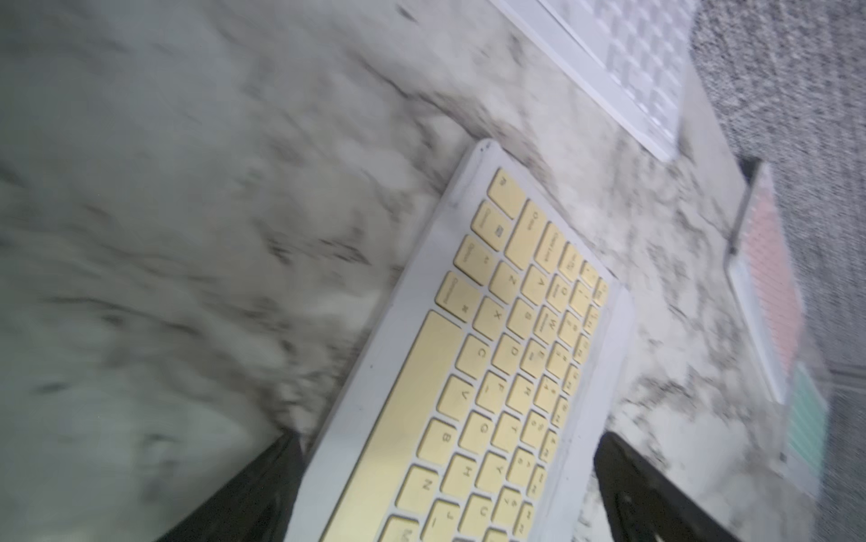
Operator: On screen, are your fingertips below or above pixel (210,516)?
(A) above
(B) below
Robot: (A)
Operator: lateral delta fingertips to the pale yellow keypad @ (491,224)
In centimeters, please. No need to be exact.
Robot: right by 2 centimeters
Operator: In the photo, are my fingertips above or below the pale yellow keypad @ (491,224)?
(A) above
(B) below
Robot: (B)
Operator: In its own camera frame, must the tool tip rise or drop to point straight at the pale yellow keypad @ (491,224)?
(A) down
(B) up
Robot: (B)
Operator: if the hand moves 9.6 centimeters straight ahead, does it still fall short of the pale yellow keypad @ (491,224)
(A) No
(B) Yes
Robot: (A)
